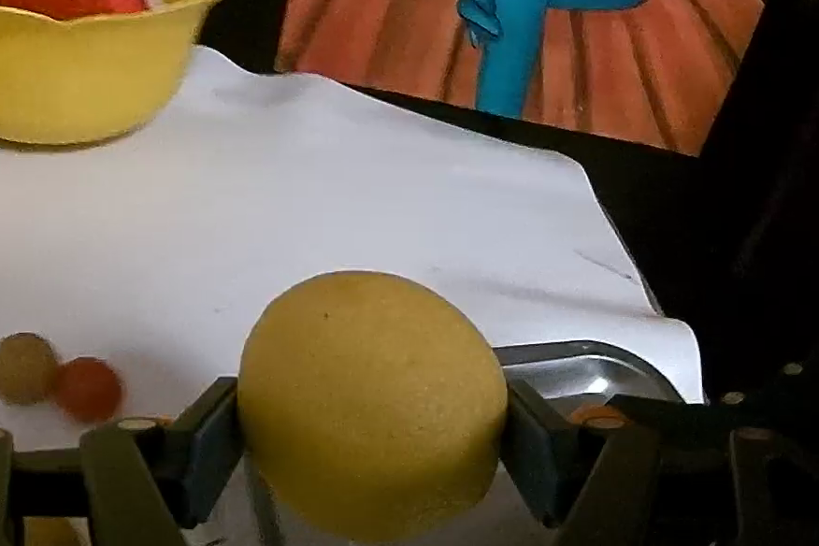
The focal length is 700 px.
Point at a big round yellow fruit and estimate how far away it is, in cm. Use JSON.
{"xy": [371, 392], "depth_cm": 12.2}
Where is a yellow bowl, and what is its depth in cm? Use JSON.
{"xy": [18, 75], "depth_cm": 32.1}
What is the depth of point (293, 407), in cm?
12.4
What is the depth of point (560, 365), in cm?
30.1
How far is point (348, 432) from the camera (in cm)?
12.0
